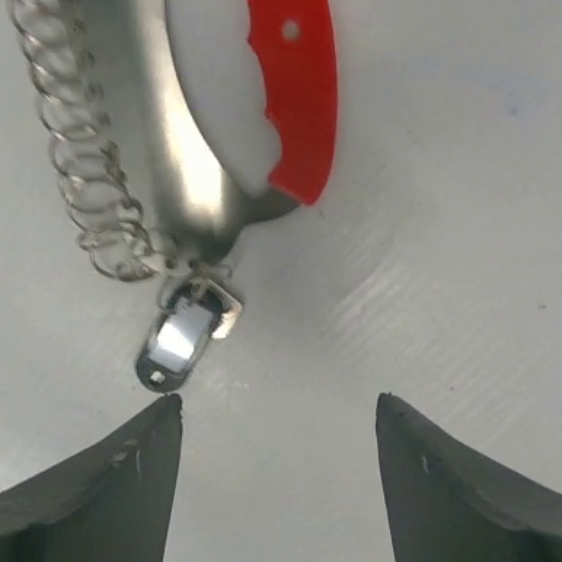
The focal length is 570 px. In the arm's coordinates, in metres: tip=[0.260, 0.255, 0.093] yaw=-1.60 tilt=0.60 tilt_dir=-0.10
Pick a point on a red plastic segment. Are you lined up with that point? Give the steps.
Red plastic segment: at (291, 41)
Spot straight below the gripper: (269, 325)
Offset right in the picture ≈ 0.008 m
Offset up in the picture ≈ 0.102 m
Picture right, in the arm's axes = (cos(yaw), sin(yaw)) = (cos(-1.60), sin(-1.60)) = (-0.029, -1.000)
Picture up, in the arm's axes = (-sin(yaw), cos(yaw)) = (1.000, -0.029)
Move = offset right · picture right + offset up · picture up = 0.008 · (-0.029, -1.000) + 0.102 · (1.000, -0.029) = (0.102, -0.011) m
Target = tip + move = (0.260, 0.255) + (0.102, -0.011) = (0.362, 0.244) m
Length of the move = √(0.102² + (-0.011)²) = 0.103 m
Lined up (within 0.02 m)? 0.103 ≥ 0.02, so no
